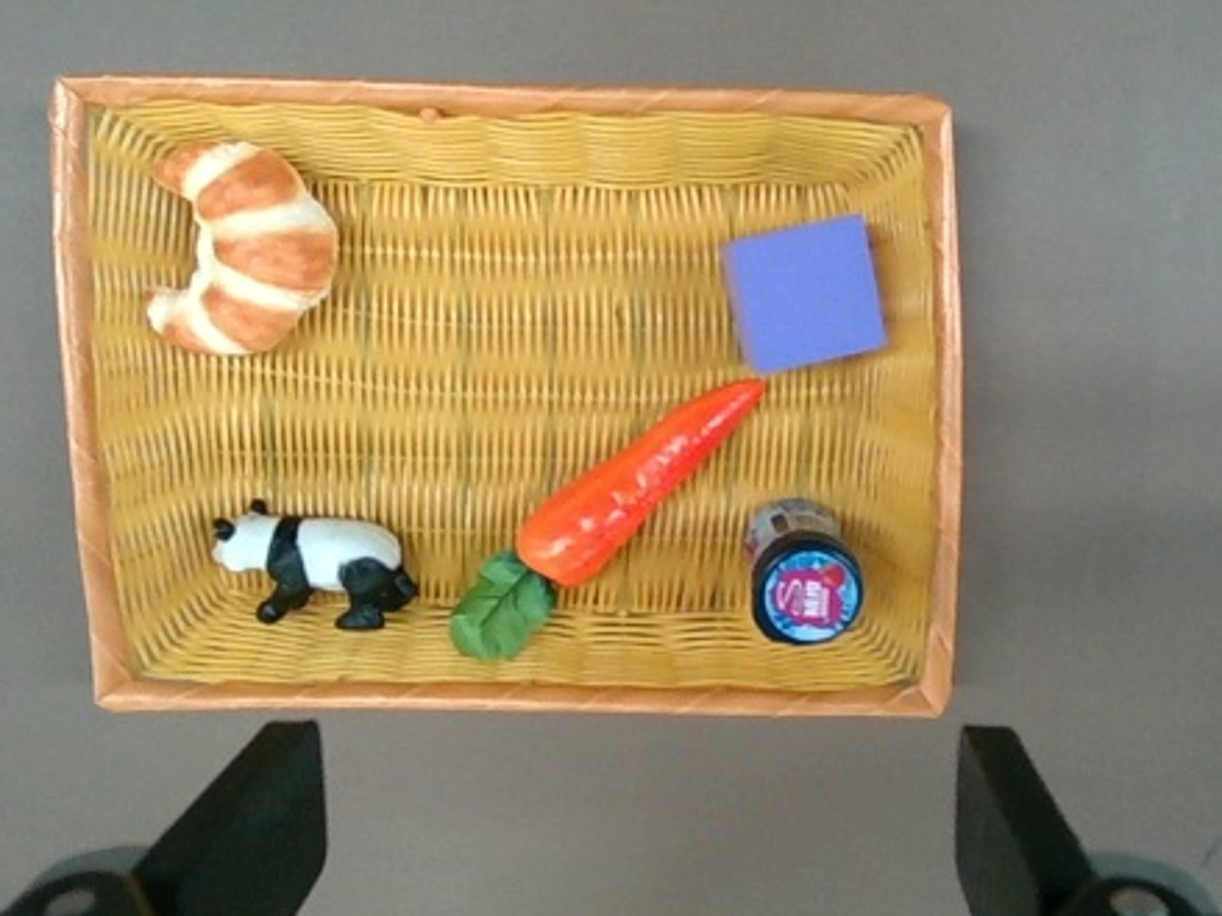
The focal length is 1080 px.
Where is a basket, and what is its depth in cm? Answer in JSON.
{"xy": [527, 302], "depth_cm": 53.6}
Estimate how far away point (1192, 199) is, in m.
0.55
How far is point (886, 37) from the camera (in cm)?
53.4
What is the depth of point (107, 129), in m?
0.48
